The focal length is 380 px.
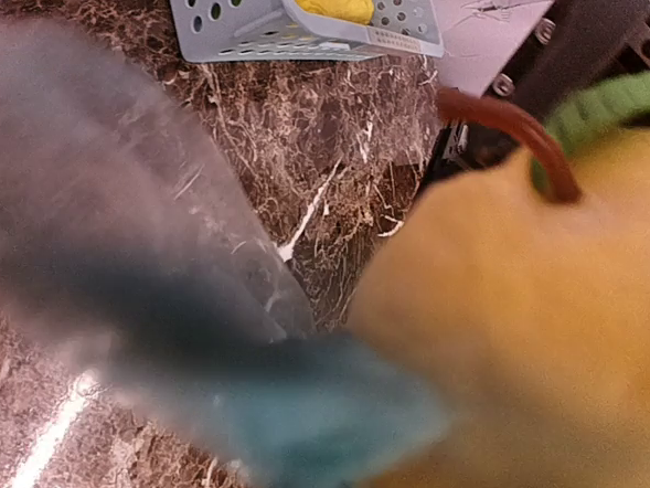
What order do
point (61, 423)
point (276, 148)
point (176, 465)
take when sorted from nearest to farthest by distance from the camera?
point (61, 423)
point (176, 465)
point (276, 148)

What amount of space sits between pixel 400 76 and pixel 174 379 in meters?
0.381

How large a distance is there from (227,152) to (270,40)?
0.071 meters

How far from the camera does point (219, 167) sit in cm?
20.6

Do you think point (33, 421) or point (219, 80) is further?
point (219, 80)

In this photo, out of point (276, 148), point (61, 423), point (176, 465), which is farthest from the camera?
point (276, 148)

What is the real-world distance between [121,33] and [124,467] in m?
0.221

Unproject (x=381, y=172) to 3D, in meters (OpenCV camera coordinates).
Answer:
(0.054, -0.068, 0.358)

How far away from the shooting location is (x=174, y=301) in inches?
7.13

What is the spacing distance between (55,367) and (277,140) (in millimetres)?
188

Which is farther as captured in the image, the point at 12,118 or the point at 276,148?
the point at 276,148

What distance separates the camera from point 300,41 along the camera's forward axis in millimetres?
183

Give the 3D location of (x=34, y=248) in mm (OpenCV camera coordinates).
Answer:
(-121, 2, 125)

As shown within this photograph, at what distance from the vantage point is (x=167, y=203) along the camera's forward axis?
0.179m

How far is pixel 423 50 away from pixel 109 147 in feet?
0.690

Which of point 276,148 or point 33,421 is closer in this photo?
point 33,421

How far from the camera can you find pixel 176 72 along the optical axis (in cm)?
17.8

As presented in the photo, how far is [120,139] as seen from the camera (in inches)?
6.16

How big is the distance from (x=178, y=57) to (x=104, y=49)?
44 mm

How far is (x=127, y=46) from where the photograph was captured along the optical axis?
15.3 cm

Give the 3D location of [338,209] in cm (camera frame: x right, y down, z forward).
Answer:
(1.1, -2.8, 30.1)

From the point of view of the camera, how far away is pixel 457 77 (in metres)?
0.581

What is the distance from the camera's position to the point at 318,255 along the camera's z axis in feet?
0.919
